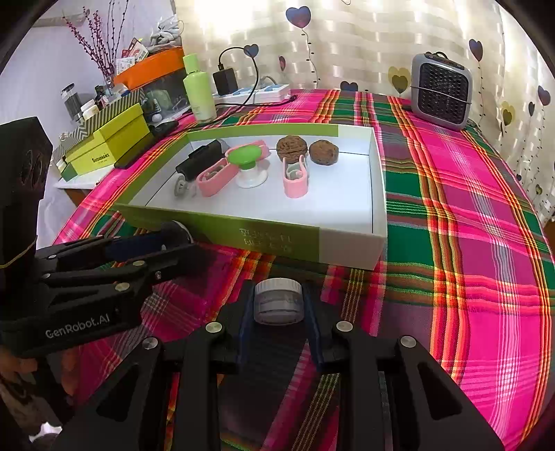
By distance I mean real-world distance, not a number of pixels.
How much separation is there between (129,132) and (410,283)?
23.18 inches

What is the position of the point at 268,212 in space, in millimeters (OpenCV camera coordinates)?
(-6, -17, 177)

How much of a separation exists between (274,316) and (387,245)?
3.69 inches

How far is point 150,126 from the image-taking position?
460 millimetres

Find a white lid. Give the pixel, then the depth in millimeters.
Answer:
[278, 285], 108 millimeters

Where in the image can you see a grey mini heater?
[441,95]

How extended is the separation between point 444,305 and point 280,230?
0.119m

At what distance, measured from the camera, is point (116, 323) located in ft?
0.212

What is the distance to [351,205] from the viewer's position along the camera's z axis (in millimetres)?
167

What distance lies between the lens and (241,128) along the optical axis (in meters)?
0.231

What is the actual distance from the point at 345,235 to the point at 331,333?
0.053 m

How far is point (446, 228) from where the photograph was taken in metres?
0.134

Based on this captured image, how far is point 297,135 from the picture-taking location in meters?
0.219

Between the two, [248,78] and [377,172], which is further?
[248,78]

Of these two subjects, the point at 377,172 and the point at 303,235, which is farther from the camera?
the point at 377,172

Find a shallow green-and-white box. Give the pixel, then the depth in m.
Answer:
[347,250], 0.118 m

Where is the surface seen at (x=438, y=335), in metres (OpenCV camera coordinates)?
(0.098, 0.062, 0.089)

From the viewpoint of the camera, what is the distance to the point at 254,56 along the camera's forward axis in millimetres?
455

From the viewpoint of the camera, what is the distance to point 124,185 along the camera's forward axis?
273mm
